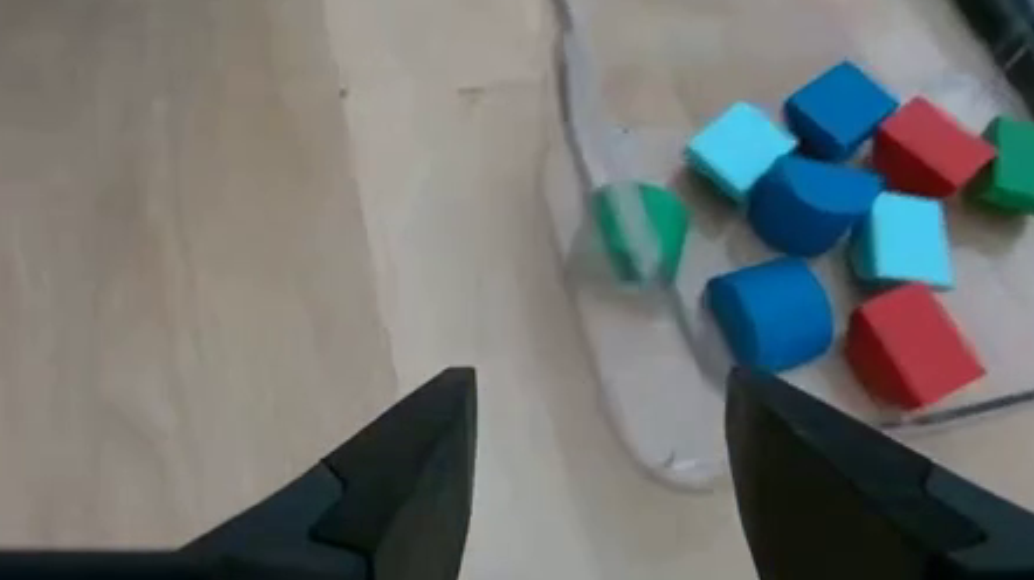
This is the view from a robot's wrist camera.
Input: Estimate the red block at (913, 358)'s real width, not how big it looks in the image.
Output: 3.6 centimetres.
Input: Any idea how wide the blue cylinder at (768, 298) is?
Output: 3.7 centimetres.
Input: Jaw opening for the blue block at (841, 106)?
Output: 4.1 centimetres.
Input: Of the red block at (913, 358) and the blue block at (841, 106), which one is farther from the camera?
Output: The blue block.
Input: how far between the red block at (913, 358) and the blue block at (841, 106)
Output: 10.7 centimetres.
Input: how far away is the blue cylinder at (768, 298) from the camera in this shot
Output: 25.7 centimetres.
